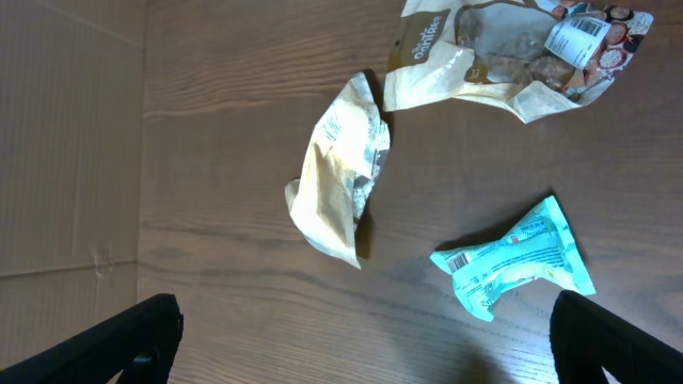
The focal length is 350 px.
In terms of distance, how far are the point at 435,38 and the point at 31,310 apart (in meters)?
0.66

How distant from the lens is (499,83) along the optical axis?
0.34 meters

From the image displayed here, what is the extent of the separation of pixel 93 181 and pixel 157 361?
60.0 cm

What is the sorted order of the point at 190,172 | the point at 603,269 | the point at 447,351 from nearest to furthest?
1. the point at 603,269
2. the point at 447,351
3. the point at 190,172

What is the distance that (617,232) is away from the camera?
303mm

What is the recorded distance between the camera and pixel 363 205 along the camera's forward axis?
1.325 ft

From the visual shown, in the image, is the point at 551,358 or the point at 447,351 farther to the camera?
the point at 447,351

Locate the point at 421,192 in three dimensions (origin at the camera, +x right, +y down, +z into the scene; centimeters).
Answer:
(8.5, 0.0, 38.4)

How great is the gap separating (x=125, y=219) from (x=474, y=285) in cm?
57.5

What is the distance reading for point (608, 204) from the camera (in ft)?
1.01

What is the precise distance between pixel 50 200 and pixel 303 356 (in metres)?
0.44

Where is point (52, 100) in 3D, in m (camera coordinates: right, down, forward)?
(-0.436, -0.138, 0.513)

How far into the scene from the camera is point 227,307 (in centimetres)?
51.1

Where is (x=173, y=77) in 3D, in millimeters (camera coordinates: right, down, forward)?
(-289, -196, 584)

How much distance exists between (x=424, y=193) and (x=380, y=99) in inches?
4.81

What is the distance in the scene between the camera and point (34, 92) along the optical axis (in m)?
0.50

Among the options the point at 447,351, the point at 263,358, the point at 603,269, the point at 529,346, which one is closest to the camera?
the point at 603,269

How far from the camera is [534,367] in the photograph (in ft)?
1.08

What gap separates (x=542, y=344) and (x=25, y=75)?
73.0cm

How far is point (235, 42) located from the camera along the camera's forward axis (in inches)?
20.52

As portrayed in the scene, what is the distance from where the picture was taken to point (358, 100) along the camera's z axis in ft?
1.23

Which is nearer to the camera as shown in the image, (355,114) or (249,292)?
(355,114)
